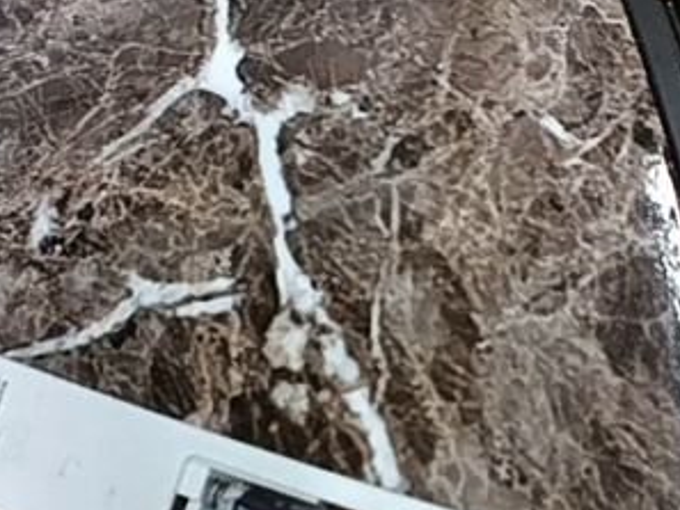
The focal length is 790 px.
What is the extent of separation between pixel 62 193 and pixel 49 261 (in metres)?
0.021

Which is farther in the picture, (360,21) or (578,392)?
(360,21)

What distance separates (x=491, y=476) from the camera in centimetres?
16.0

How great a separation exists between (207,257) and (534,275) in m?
0.081

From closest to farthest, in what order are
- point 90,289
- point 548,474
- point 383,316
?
point 548,474 < point 383,316 < point 90,289

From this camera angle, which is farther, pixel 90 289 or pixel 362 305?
pixel 90 289

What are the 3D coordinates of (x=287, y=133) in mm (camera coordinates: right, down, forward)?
(-14, -32, 205)

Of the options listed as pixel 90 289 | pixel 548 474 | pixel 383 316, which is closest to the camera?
pixel 548 474

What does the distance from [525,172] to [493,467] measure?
70mm

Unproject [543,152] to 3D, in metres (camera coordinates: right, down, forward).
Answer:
(0.049, -0.026, 0.186)

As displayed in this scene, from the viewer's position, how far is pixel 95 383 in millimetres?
192

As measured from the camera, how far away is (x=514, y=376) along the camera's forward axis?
16.7 centimetres

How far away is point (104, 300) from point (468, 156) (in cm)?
10.0

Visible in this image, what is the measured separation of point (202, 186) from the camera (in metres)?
0.206

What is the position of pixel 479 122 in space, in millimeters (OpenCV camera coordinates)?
(34, -33, 193)

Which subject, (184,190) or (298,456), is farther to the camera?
(184,190)

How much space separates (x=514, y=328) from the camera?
171 mm

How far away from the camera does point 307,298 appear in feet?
0.610

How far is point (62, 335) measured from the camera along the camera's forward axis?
0.200 m

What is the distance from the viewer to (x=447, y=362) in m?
0.172

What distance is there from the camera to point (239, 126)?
0.210 meters

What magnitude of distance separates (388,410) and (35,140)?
0.452 ft

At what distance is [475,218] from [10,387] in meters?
0.117
